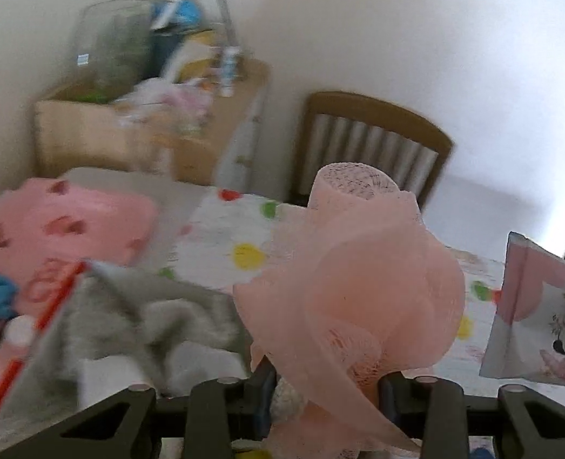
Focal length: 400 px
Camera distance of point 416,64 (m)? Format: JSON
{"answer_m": 1.076}
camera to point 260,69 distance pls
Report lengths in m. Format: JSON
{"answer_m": 1.100}
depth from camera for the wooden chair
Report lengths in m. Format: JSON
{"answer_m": 1.205}
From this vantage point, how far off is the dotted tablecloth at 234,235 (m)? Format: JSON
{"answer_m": 0.552}
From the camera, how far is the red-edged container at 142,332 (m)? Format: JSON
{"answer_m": 0.323}
